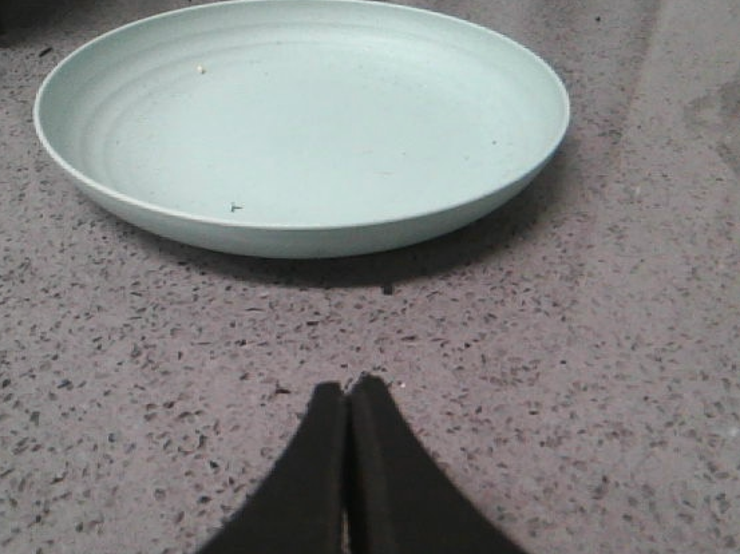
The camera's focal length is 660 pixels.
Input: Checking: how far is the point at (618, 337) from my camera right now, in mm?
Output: About 193 mm.
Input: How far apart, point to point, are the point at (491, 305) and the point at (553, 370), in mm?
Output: About 28 mm.
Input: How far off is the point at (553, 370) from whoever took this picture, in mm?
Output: About 183 mm.
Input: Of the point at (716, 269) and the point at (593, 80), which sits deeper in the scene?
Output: The point at (593, 80).
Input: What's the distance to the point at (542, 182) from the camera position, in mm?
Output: About 257 mm.
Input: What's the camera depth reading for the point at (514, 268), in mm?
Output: About 215 mm.
